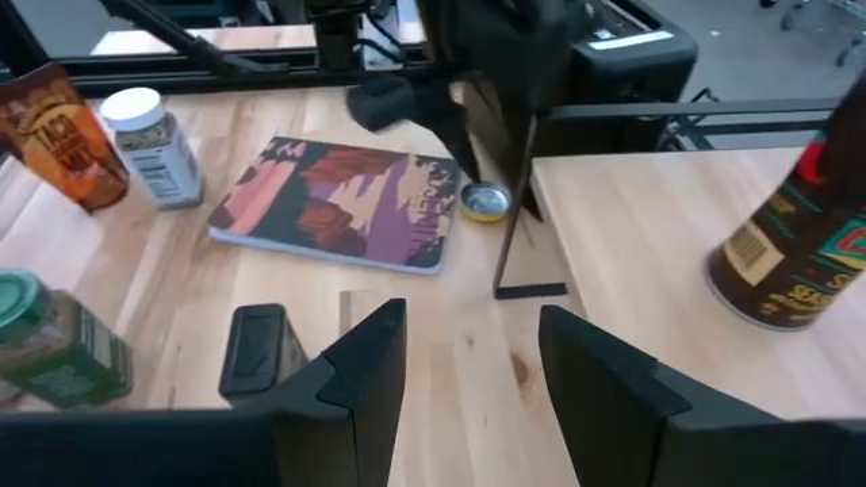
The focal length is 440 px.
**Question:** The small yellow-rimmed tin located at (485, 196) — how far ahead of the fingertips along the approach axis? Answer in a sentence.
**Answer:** The fingertips would draw level with the small yellow-rimmed tin located at (485, 196) after a forward move of 33.7 cm.

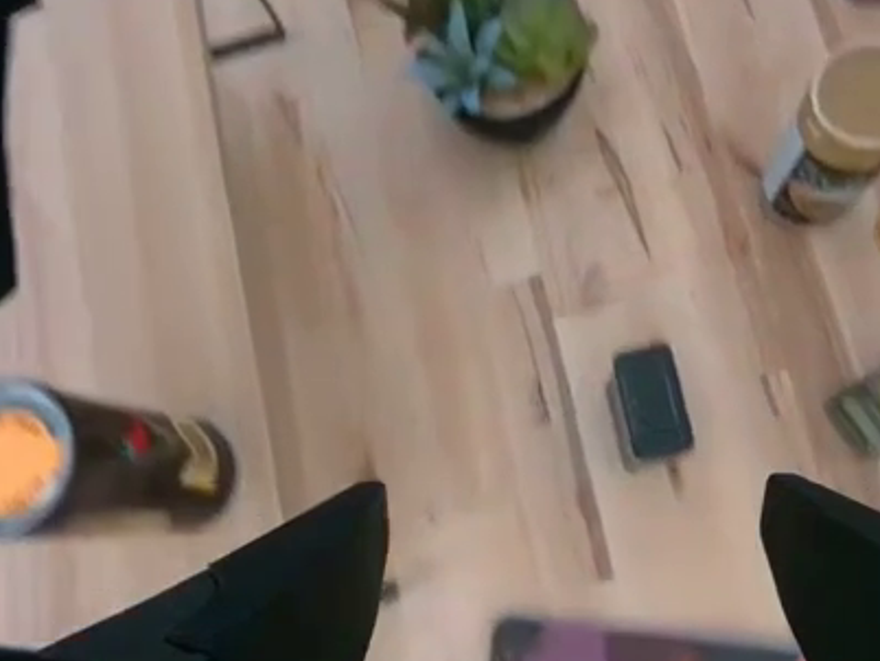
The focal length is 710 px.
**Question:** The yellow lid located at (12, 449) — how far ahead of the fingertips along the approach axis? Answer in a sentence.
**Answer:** The fingertips would draw level with the yellow lid located at (12, 449) after a forward move of 9.3 cm.

